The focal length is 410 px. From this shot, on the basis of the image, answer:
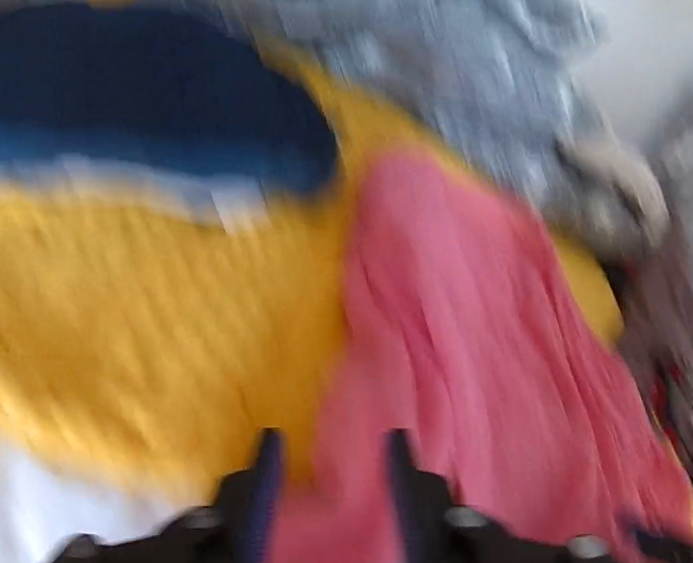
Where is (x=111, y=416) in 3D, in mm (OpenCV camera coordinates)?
(-120, 66, 174)

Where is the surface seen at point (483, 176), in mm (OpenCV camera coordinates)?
(228, -180, 641)

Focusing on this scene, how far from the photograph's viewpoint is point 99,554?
56mm

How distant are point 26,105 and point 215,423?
0.251 m

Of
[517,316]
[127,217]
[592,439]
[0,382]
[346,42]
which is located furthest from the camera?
[346,42]

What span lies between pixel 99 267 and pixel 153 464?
138 millimetres

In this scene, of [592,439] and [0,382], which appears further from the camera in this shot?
[592,439]

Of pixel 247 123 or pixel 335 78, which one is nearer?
pixel 247 123

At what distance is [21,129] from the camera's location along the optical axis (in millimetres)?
197

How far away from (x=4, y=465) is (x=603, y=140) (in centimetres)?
98.8

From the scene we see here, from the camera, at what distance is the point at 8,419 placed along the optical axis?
5.49 inches

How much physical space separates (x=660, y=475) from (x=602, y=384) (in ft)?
0.502

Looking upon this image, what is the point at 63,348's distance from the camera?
0.190 metres

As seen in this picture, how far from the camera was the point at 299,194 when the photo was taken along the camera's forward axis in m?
0.351

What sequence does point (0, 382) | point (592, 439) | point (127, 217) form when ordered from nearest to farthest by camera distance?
point (0, 382)
point (127, 217)
point (592, 439)

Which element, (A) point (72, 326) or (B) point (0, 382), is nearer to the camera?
(B) point (0, 382)

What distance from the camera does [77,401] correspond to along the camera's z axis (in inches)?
6.65

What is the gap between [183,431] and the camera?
19.0cm

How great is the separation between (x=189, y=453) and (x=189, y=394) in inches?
1.36

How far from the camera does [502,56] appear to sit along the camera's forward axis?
1.630 ft

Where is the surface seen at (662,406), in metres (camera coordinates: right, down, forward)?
(0.580, 0.203, 0.550)

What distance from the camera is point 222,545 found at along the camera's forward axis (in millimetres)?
66

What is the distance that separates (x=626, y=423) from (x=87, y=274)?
55.3cm
